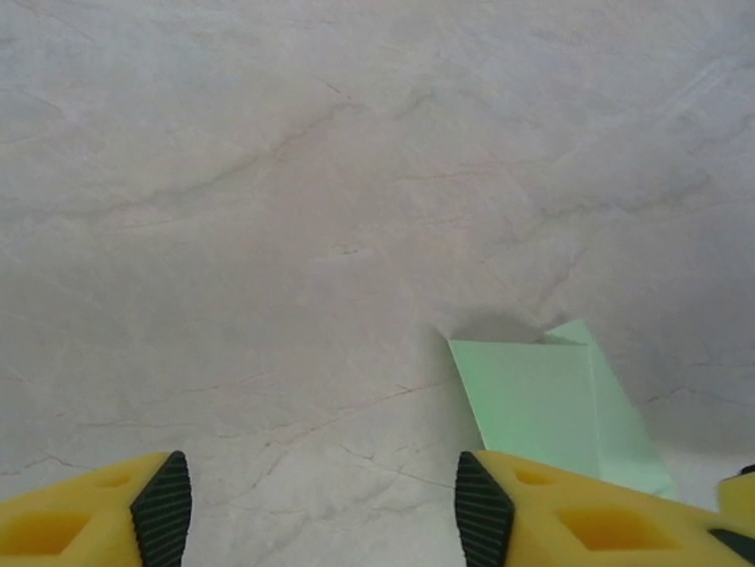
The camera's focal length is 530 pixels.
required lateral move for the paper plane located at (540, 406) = Right
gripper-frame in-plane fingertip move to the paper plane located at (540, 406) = Right: 11.8 cm and down: 11.0 cm
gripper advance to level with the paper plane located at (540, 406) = 15.2 cm
